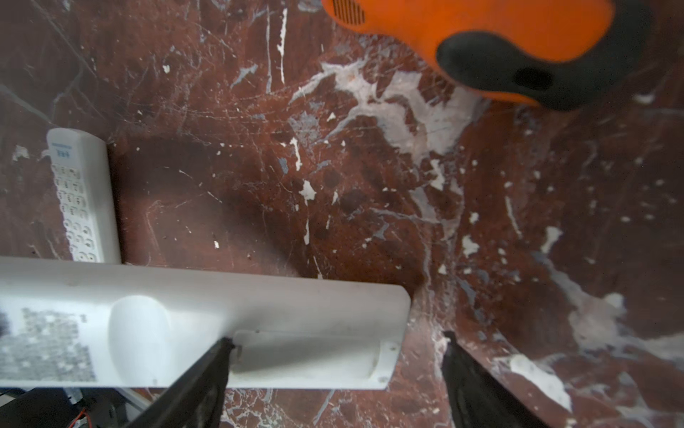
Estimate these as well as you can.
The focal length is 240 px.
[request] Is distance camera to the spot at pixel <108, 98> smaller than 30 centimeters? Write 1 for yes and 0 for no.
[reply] 1
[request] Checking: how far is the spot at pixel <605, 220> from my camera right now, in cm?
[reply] 8.7 centimeters.
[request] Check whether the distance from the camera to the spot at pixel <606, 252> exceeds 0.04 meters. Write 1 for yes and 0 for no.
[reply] 1
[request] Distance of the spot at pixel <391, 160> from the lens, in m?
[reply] 0.112 meters.
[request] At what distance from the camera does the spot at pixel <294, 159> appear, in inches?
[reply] 5.2 inches.
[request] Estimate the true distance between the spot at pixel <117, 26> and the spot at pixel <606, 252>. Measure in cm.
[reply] 30.1 centimeters.
